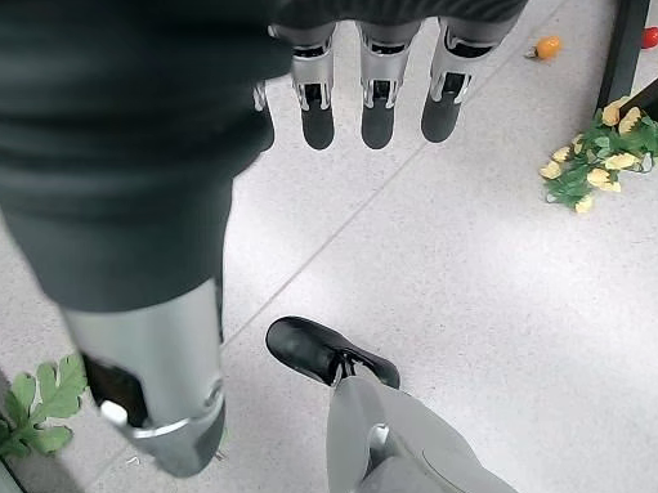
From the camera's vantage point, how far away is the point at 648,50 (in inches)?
23.52

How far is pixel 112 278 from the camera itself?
0.065 m

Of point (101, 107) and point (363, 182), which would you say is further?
point (363, 182)

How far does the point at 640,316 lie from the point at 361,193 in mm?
406

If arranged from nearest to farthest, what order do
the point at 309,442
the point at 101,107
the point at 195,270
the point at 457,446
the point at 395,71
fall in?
1. the point at 101,107
2. the point at 195,270
3. the point at 395,71
4. the point at 457,446
5. the point at 309,442

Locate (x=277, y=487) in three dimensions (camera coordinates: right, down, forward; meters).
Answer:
(-0.069, 0.322, 0.547)

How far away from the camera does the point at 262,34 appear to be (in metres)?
0.058

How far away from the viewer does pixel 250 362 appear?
0.575 m

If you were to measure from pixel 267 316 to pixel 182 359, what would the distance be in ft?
1.689

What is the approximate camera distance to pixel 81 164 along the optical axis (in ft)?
0.174

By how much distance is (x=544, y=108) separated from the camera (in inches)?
23.48

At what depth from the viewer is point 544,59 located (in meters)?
0.603

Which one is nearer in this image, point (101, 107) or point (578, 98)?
point (101, 107)

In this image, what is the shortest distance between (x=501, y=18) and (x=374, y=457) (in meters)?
0.250

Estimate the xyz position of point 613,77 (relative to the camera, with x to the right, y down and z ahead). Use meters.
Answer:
(0.388, -0.231, 0.557)

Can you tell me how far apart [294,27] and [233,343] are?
20.65 inches

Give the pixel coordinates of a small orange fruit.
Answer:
(550, 46)

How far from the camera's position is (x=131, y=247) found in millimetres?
63
